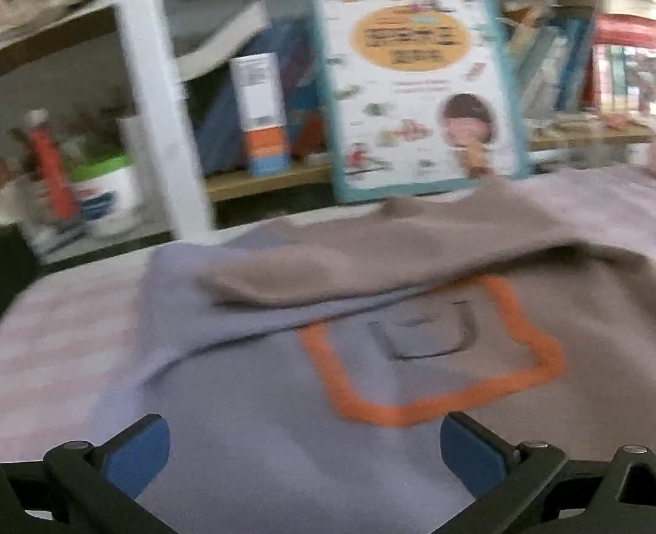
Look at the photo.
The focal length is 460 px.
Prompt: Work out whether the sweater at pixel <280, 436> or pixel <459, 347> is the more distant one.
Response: My answer is pixel <459, 347>.

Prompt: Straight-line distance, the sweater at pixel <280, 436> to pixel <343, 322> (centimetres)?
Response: My estimate is 10.0 cm.

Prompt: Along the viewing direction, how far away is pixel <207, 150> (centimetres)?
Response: Around 56.0 cm.

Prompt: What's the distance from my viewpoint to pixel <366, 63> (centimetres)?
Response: About 50.0 cm from the camera.

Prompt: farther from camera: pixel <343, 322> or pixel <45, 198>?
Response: Pixel <45, 198>, I'd say.

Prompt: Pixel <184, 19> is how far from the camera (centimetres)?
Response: About 64.0 cm.

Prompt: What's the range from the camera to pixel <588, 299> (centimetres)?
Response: Depth: 27.3 cm.

